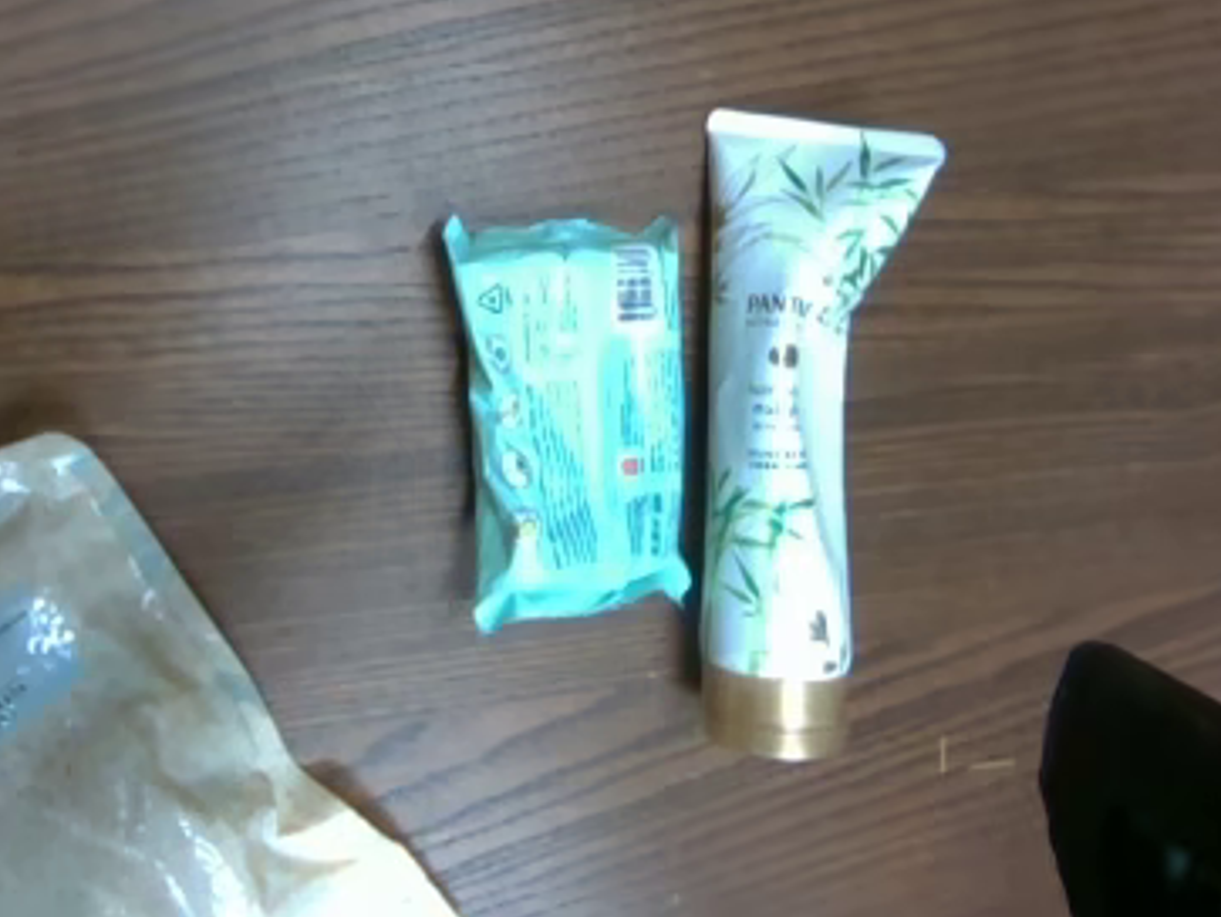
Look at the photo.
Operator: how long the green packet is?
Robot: About 125 millimetres
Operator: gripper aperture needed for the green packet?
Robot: About 69 millimetres
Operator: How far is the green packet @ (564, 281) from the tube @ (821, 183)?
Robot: About 92 millimetres
